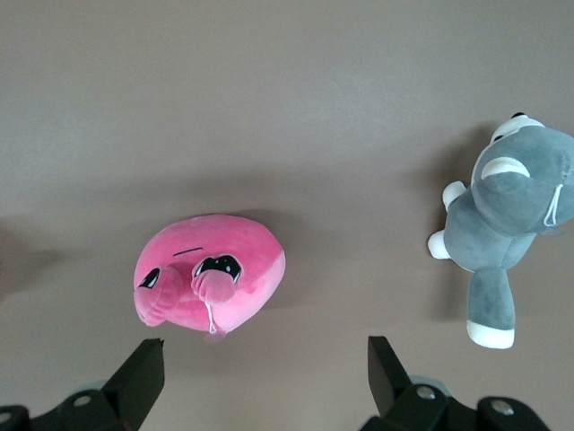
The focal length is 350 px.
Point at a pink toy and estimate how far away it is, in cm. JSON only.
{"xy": [210, 269], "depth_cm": 33.5}
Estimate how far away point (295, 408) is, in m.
0.57
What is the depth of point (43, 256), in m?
0.53
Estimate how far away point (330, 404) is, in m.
0.57
